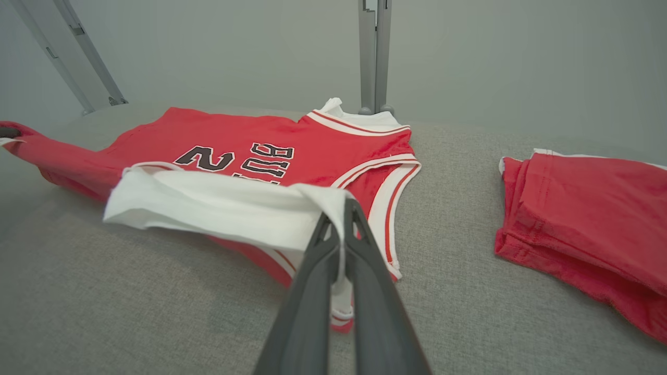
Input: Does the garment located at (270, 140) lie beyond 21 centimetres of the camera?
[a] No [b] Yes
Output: [b]
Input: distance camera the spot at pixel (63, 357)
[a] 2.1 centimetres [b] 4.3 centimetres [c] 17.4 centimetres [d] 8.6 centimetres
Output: [c]
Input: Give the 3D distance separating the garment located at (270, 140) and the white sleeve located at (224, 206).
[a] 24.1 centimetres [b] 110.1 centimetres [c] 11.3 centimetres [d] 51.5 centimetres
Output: [a]
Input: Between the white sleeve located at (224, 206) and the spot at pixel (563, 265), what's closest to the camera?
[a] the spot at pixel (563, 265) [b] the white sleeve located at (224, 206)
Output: [b]
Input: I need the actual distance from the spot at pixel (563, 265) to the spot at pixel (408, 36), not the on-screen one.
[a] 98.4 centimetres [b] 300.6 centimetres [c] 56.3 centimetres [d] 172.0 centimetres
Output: [c]
